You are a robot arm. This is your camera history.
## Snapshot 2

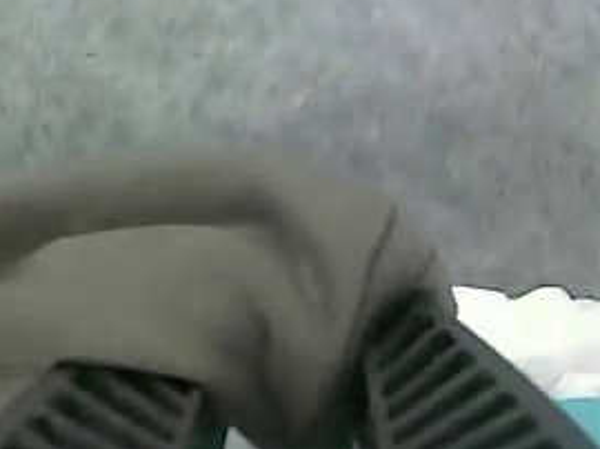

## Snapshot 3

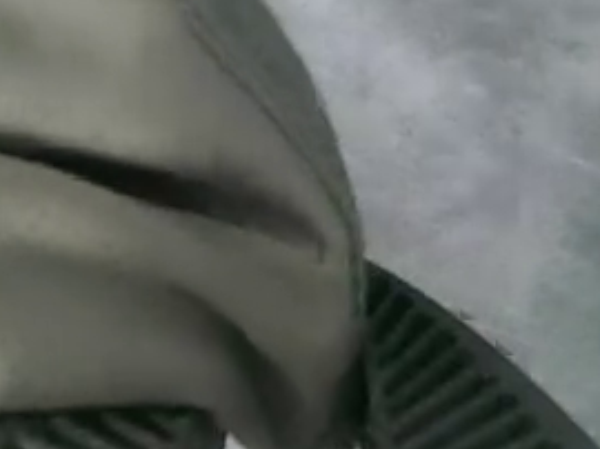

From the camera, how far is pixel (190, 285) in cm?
Pixel (190, 285) sits about 10.5 centimeters away.
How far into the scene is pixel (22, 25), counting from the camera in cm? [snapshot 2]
It's 34.2 centimeters away.
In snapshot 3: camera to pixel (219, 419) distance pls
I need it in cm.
The depth is 10.9 centimeters.
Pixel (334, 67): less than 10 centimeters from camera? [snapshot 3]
Nope
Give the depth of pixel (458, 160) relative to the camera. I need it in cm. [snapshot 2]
36.3 centimeters, roughly.
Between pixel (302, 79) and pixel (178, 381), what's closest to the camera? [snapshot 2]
I'd say pixel (178, 381).
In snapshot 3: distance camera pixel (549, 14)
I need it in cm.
I'd say 15.7 centimeters.
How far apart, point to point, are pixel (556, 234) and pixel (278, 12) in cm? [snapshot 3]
Roughly 6.2 centimeters in a straight line.
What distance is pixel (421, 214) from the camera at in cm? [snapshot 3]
Estimated at 17.6 centimeters.
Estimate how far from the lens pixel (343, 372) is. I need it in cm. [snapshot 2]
About 11.4 centimeters from the camera.
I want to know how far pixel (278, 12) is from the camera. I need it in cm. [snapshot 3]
The camera is 16.0 centimeters from pixel (278, 12).
